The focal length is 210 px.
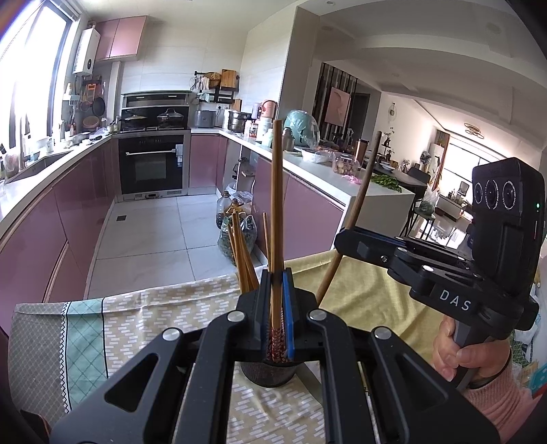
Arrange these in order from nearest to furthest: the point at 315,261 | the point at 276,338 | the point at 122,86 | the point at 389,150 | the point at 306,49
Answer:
the point at 276,338 < the point at 315,261 < the point at 306,49 < the point at 122,86 < the point at 389,150

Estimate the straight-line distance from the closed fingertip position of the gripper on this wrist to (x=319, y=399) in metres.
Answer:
0.237

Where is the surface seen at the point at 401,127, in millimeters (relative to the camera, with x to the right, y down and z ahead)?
(3221, -2395, 4265)

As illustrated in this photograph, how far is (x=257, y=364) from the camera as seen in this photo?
0.652ft

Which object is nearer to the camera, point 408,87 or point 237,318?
point 237,318

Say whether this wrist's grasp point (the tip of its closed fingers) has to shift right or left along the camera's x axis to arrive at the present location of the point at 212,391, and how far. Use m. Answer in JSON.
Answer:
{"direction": "left", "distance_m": 0.017}

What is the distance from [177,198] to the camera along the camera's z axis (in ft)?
7.367

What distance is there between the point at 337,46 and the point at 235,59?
1.487 m

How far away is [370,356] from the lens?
0.061 meters

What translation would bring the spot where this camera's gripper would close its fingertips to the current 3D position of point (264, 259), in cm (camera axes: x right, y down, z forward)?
(-7.3, 23.1, 133.9)

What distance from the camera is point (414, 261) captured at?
110 millimetres

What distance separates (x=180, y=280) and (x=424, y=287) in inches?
55.53

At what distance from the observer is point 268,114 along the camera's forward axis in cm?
166.5

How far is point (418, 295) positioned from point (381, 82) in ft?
15.841

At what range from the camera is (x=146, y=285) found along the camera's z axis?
1144 mm

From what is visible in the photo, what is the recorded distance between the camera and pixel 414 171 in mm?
2439

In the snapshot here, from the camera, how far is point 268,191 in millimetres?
1323

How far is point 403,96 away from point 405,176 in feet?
8.963

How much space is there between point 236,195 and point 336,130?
2.701 metres

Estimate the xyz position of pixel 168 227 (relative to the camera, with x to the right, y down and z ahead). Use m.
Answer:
(-0.971, 0.054, 1.737)

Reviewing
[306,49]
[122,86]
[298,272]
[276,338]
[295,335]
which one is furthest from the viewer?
[122,86]

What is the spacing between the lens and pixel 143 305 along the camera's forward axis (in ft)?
0.944

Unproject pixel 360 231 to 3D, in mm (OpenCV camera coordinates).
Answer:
(67, 8, 156)

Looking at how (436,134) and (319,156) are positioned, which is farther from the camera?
(436,134)

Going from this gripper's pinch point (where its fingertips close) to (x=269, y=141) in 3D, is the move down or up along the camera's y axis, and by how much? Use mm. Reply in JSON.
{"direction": "up", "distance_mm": 607}

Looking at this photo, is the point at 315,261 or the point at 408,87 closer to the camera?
the point at 315,261

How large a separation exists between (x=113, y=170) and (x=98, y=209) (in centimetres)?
63.0
